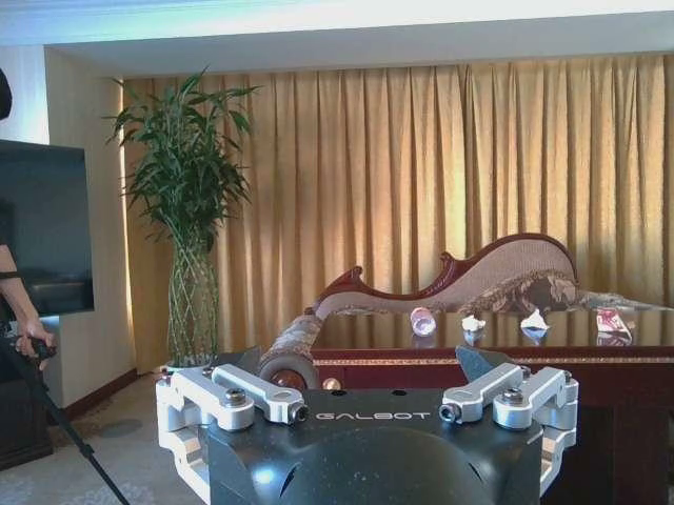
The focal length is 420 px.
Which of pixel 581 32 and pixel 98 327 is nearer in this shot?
pixel 581 32

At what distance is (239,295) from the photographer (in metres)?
3.256

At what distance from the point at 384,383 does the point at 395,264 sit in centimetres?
217.0

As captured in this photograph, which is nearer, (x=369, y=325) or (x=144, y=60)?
(x=369, y=325)

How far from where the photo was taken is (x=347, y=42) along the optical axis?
8.363 ft

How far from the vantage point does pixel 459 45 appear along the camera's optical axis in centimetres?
264.7

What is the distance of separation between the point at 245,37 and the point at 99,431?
8.087ft

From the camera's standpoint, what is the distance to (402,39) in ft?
8.285

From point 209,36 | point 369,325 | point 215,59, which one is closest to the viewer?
point 369,325

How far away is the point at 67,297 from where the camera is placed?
7.609 ft

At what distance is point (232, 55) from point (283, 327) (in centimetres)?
194.0

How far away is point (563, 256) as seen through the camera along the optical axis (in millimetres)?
2551

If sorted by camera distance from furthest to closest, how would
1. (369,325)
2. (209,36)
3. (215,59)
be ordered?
(215,59) > (209,36) > (369,325)

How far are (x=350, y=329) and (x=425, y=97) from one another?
7.943 feet

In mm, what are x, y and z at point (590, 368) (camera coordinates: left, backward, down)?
(-620, -1014, 274)

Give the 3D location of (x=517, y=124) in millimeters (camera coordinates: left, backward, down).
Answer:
(-1354, -3119, -1008)

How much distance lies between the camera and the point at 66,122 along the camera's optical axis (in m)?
2.615

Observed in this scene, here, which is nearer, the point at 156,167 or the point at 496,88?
the point at 156,167

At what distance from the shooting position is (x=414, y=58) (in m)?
2.855

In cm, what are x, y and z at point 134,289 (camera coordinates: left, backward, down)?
(160.8, -325.5, 25.3)

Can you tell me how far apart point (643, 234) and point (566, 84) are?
126.9 cm

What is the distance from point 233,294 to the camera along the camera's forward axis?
3.257 meters

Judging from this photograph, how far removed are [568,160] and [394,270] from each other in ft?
5.111
